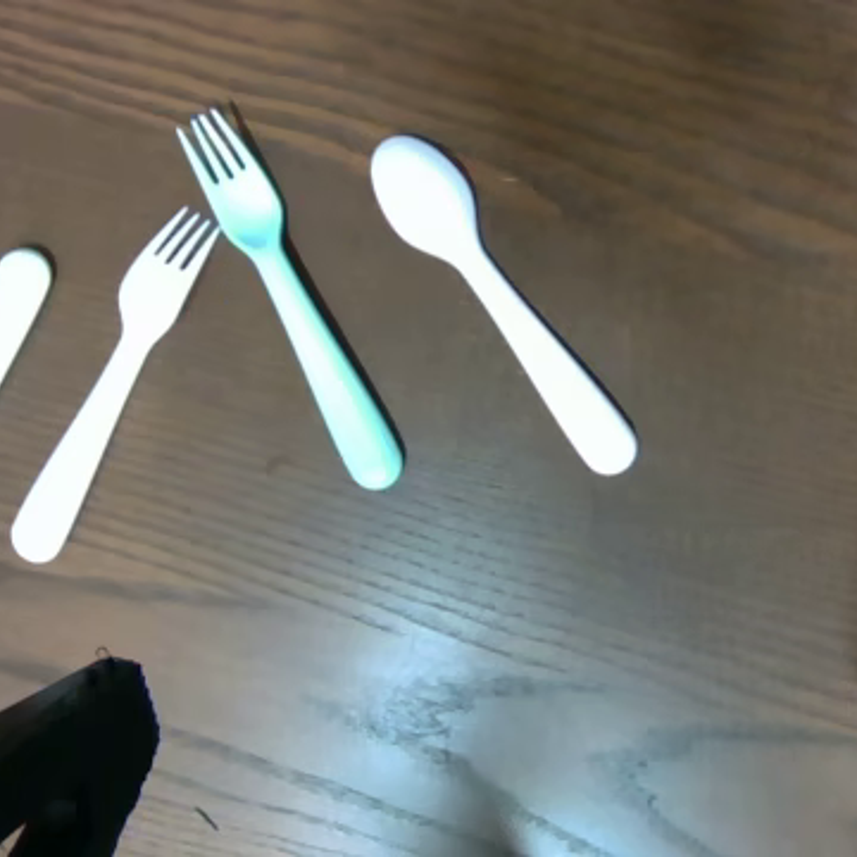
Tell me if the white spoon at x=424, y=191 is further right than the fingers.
nope
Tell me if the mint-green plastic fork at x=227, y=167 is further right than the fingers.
nope
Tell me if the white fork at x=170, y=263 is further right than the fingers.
nope
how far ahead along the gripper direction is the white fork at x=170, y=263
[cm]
approximately 23.7 cm
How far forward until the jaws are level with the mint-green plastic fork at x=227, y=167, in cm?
approximately 25.0 cm
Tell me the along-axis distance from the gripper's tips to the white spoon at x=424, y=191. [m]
approximately 0.244 m
